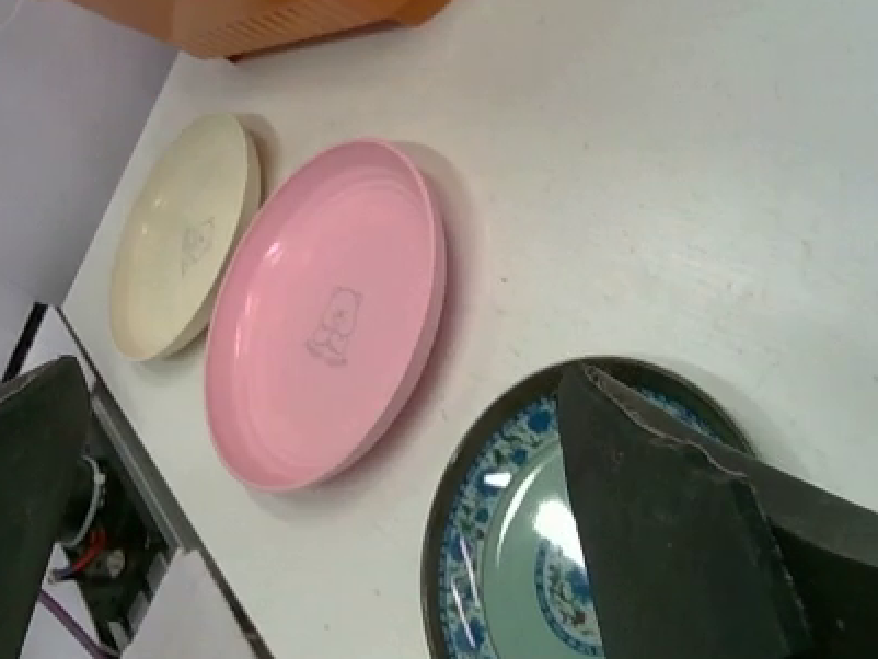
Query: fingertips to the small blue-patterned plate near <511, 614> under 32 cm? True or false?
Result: True.
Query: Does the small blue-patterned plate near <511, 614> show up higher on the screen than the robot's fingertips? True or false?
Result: False.
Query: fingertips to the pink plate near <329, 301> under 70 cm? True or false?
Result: True.
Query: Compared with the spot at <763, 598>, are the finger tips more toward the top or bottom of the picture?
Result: Top.
